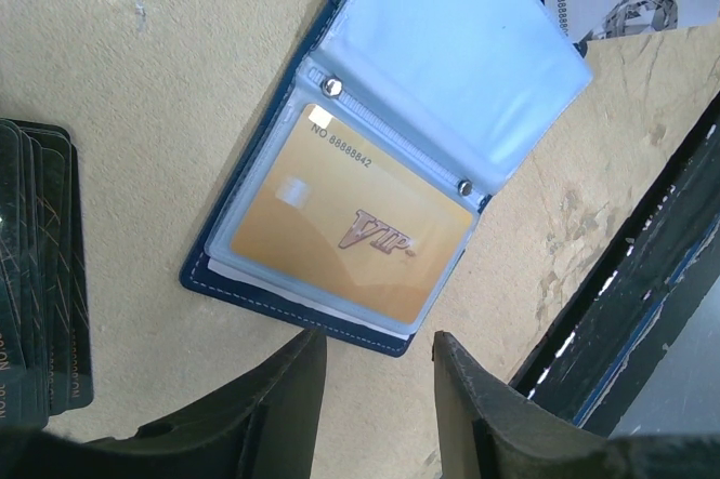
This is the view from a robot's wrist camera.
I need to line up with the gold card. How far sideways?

1.1cm to the left, more or less.

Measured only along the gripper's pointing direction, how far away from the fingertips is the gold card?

4.1cm forward.

